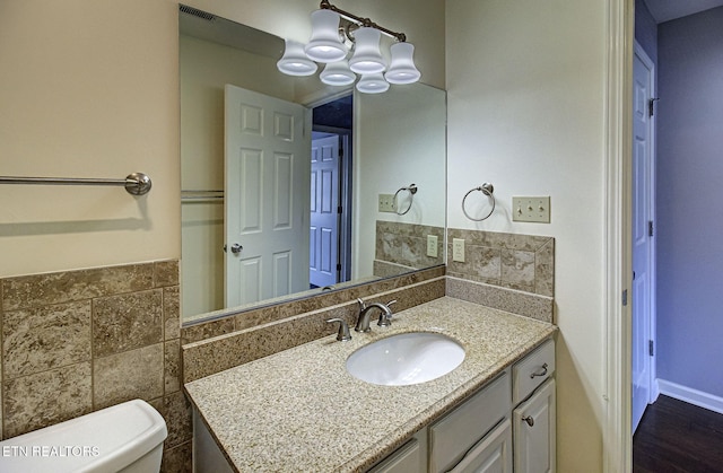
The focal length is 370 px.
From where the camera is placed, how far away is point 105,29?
2.90 ft

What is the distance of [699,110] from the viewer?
7.27ft

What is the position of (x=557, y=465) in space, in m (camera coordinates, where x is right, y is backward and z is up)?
(0.79, -1.51, -0.93)

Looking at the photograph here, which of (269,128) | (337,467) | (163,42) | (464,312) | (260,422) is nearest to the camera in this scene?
(337,467)

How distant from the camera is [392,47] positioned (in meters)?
1.52

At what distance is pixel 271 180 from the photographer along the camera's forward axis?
1.26m

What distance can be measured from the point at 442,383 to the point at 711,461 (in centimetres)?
186

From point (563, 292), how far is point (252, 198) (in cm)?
123

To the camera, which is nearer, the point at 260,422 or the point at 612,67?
the point at 260,422

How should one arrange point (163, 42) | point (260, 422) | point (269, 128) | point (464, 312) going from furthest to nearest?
1. point (464, 312)
2. point (269, 128)
3. point (163, 42)
4. point (260, 422)

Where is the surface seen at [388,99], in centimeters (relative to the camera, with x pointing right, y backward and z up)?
(12, -166, 60)

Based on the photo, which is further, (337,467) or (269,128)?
(269,128)

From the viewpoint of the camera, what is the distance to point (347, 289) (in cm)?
141

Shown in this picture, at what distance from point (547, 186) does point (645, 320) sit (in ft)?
4.64

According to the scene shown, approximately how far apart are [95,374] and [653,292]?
290 cm

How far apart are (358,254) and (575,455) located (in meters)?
1.16

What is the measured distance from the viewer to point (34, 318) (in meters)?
0.79

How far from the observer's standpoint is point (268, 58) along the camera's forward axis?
3.94ft

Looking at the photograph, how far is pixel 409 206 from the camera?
1.77 m

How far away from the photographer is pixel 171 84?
98cm

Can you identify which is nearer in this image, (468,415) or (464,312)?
(468,415)

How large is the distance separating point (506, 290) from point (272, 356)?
1.01 metres

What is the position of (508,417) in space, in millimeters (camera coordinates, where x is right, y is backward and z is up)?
(477, -1210, -585)
